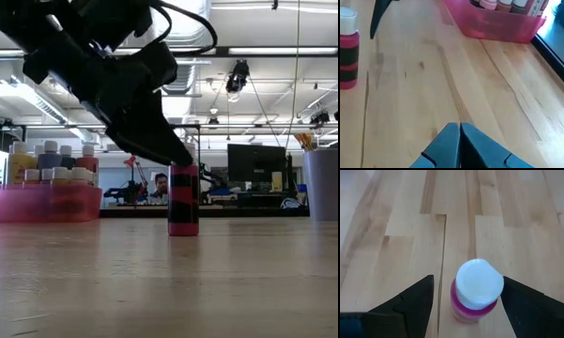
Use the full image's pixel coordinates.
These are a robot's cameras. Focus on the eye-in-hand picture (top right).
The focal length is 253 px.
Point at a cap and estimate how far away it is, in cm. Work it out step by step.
Position in the image: (343, 15)
Edge pixels: (344, 7), (344, 35)
Apparent size = 35 - 7 = 28 px
True size ≈ 3.1 cm
Distance from the camera = focal length × true size / apparent size = 253 × 3.1 / 28 = 28.0 cm
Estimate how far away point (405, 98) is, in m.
0.339
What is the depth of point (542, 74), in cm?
48.2
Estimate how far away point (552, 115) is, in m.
0.391
